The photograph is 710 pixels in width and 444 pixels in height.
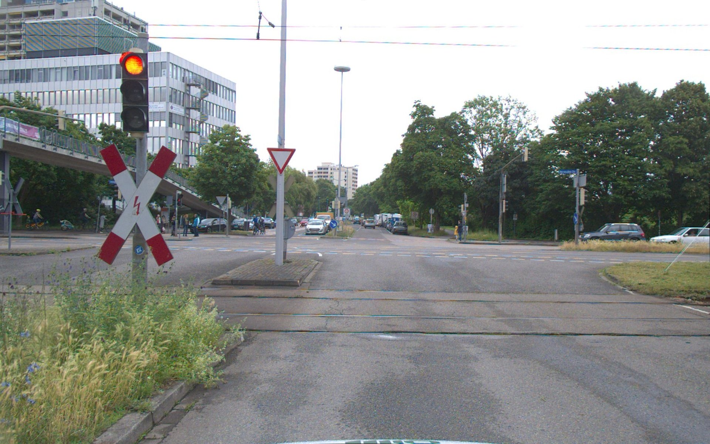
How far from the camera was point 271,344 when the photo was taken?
722cm

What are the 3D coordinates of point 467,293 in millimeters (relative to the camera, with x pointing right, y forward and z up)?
(2290, 12850, -1548)

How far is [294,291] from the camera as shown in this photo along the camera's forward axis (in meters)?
12.6

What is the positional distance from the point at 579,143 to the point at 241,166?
102 feet

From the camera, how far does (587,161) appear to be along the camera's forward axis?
5508cm

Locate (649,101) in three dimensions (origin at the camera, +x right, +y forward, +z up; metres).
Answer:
(25.63, 53.07, 9.87)

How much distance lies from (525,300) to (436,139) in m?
55.2

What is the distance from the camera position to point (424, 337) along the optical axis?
25.8ft

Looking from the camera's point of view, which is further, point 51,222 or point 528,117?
point 528,117

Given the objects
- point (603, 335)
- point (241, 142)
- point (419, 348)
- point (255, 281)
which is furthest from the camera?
point (241, 142)

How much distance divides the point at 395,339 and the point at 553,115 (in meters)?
55.8

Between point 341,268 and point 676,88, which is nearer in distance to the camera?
point 341,268

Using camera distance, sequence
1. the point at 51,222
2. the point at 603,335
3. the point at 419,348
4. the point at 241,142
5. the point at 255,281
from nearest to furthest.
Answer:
the point at 419,348
the point at 603,335
the point at 255,281
the point at 241,142
the point at 51,222

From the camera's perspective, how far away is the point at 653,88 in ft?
174

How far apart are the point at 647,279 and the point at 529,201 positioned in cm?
4533

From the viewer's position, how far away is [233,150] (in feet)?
169

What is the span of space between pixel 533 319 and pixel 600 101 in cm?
5311

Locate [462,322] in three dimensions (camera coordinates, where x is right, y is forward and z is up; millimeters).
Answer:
(1560, 9149, -1525)

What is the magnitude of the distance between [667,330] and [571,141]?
48064mm

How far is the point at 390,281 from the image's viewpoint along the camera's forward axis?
14591 millimetres

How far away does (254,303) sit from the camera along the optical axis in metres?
10.6

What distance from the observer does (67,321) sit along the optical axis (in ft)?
16.6
